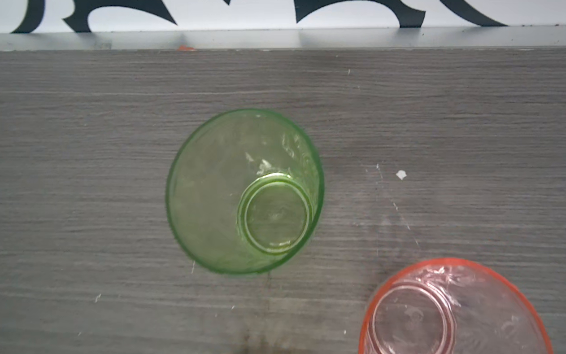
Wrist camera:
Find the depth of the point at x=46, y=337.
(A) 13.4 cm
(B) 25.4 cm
(B)
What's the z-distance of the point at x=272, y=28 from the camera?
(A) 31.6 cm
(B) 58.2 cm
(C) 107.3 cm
(A)
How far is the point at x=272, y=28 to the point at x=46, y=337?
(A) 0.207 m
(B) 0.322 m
(B)
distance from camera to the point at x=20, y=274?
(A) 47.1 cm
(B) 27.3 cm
(B)
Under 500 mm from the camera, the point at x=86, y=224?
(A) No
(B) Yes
(B)
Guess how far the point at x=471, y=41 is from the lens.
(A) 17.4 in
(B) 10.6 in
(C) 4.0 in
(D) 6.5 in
(B)
